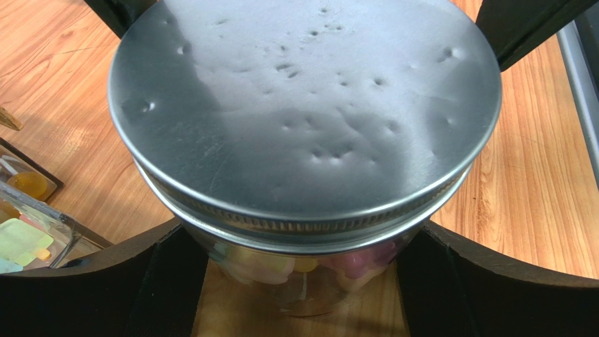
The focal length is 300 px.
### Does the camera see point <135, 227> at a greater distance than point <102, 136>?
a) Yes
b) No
b

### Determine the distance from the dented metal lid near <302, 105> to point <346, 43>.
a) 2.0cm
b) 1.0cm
a

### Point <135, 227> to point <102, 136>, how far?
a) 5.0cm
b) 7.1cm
b

